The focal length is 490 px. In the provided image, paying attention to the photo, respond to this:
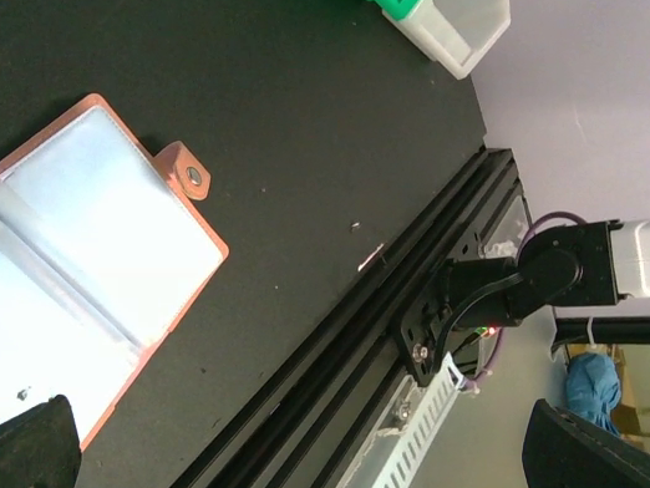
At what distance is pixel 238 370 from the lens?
268mm

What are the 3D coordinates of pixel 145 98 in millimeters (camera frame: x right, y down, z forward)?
(-91, -73, 243)

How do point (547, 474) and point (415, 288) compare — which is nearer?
point (547, 474)

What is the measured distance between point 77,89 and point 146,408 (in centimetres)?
15.1

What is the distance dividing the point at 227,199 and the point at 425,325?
221 mm

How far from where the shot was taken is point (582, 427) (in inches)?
3.21

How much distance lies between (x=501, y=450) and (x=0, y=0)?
0.578m

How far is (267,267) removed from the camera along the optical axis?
0.970 feet

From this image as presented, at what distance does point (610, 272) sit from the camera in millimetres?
360

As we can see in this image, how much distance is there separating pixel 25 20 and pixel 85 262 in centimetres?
10.6

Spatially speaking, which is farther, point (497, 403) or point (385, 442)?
point (497, 403)

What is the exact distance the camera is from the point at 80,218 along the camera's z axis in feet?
0.654

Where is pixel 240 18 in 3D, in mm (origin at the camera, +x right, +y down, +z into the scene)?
(-52, -140, 304)

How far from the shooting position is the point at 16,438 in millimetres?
72

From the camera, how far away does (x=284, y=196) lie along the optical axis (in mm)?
315

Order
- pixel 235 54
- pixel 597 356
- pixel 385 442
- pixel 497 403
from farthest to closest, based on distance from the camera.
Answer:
pixel 597 356, pixel 497 403, pixel 385 442, pixel 235 54

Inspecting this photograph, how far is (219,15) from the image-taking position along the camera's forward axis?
0.290 metres

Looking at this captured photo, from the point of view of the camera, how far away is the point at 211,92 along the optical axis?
10.93 inches

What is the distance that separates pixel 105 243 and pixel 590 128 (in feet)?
2.014

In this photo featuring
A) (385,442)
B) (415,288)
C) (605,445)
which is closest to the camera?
(605,445)

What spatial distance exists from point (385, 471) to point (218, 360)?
0.593ft

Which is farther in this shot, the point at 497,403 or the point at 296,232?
the point at 497,403

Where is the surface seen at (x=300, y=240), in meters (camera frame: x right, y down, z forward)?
(-0.016, -0.002, 0.324)
